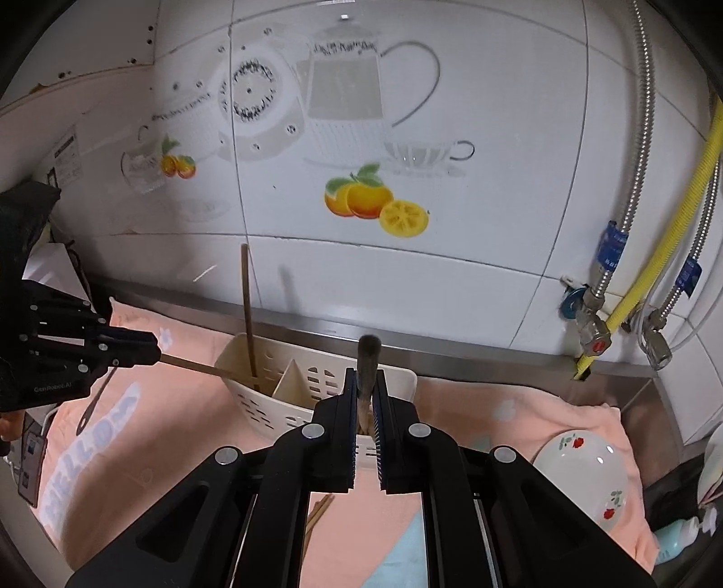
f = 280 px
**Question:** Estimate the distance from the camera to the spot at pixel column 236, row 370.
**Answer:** 27.6 cm

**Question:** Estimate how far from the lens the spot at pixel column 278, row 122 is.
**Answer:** 20.9 cm

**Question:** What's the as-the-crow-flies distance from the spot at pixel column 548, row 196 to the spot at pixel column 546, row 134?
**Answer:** 5.9 cm

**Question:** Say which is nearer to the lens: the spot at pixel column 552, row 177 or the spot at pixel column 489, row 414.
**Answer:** the spot at pixel column 552, row 177

